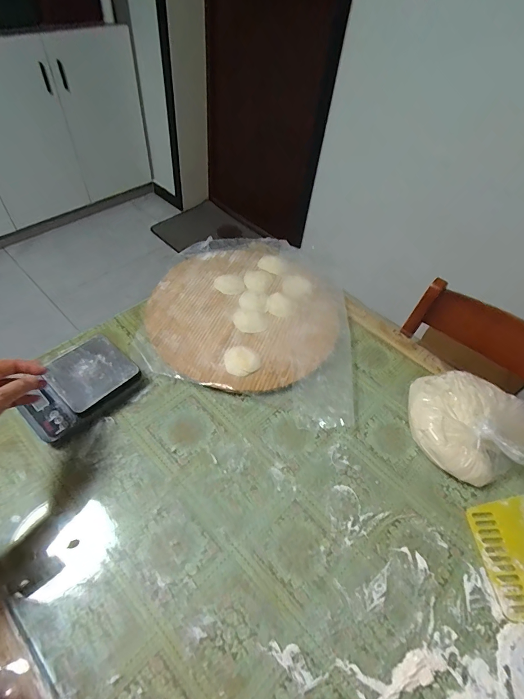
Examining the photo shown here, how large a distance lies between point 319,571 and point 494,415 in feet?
1.257

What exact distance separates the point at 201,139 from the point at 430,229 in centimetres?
142.7

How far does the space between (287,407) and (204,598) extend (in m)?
0.310

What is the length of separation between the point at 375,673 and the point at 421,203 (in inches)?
57.55

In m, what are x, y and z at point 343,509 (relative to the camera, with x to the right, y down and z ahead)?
(0.125, 0.245, 0.555)

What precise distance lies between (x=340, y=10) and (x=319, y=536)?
1.468 meters

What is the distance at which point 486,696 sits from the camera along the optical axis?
429mm

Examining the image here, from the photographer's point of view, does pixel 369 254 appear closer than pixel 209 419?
No

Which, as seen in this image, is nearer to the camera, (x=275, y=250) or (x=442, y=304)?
(x=442, y=304)

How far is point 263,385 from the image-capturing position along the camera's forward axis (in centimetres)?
66.5

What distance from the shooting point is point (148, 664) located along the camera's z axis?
0.430m

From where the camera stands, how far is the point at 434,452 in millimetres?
589

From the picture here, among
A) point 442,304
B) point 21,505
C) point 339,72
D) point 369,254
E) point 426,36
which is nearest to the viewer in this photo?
point 21,505

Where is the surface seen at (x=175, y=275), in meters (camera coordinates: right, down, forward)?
(-0.195, -0.166, 0.813)

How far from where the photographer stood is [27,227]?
5.842 ft

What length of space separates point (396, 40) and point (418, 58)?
88 mm

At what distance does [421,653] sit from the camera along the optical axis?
44.9 cm

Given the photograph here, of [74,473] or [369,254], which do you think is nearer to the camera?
[74,473]

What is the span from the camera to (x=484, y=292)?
1426mm

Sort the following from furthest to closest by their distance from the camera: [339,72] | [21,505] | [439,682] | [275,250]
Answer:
[339,72], [275,250], [21,505], [439,682]

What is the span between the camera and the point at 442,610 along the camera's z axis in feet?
1.585

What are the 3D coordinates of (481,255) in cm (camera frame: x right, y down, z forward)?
(85.7, -36.8, 141.3)

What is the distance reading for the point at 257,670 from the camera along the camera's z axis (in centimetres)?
43.5
